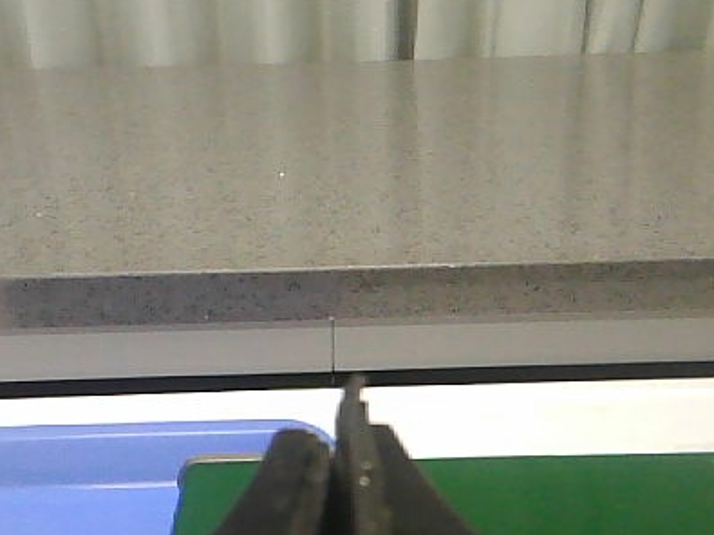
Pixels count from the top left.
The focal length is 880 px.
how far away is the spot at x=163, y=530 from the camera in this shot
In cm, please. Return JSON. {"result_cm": 49}
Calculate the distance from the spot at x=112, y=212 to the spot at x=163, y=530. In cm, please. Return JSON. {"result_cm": 29}
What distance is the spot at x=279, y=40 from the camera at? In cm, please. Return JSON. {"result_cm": 116}
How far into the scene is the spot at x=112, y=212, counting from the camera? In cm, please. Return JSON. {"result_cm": 69}
